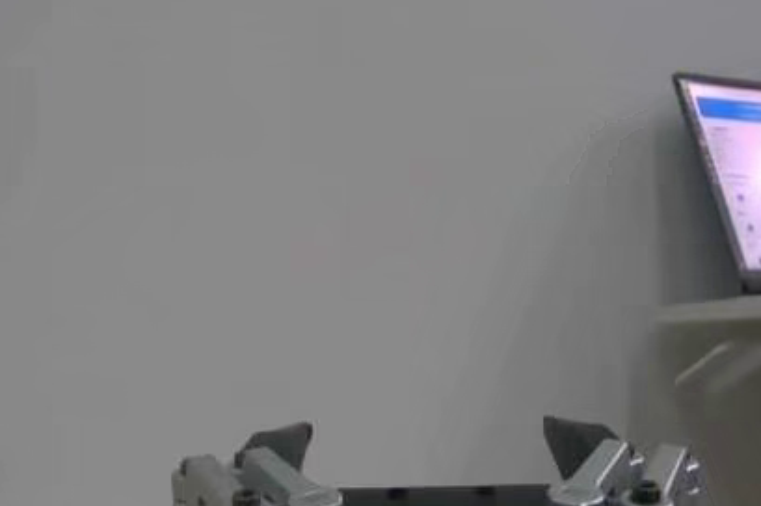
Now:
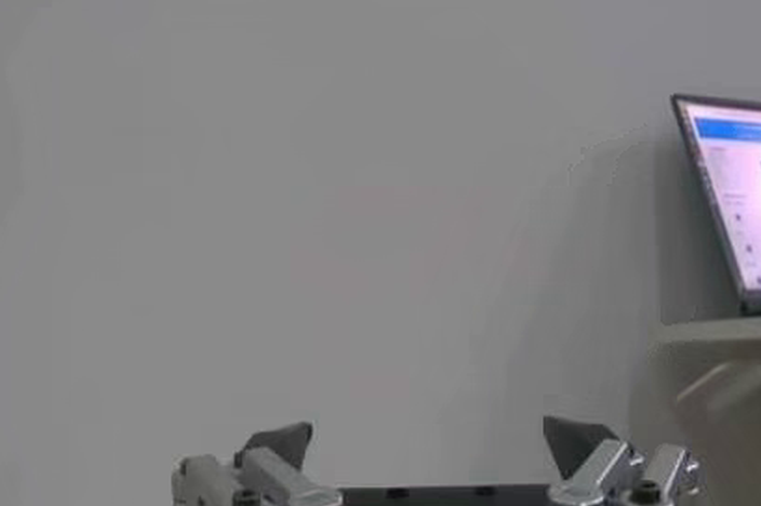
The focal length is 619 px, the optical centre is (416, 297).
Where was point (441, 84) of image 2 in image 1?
[440, 60]
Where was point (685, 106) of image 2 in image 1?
[687, 85]
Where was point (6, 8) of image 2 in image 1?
out of view
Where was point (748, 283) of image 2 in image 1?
[750, 263]
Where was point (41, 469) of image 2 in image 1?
[32, 447]
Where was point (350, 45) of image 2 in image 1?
[347, 19]
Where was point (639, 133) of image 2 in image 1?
[640, 112]
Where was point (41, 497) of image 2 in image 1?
[32, 475]
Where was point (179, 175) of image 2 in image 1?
[172, 150]
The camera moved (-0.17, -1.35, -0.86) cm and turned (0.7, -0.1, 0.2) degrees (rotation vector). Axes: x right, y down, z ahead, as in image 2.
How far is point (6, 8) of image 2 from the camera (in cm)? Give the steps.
Same point in image 1: out of view, so can't triangulate
Depth by eye ≈ 53.2 cm
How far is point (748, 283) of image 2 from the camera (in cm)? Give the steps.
Same point in image 1: (750, 263)
Lens distortion: small
Corrected for the turn = (750, 263) rotated by (-0.7, 0.1, -0.2) degrees = (751, 269)
Shift in y = 269 - 283 = -14 px
Pixels from centre = 269 - 297 = -28 px
Depth = (focal length * move down - pixels from centre * move ahead) / shift = (619 * (-1.35) - (-28) * (-0.86)) / (-14) = (-835.65 - 24.08) / (-14) = -859.73 / (-14) = 61.4 cm
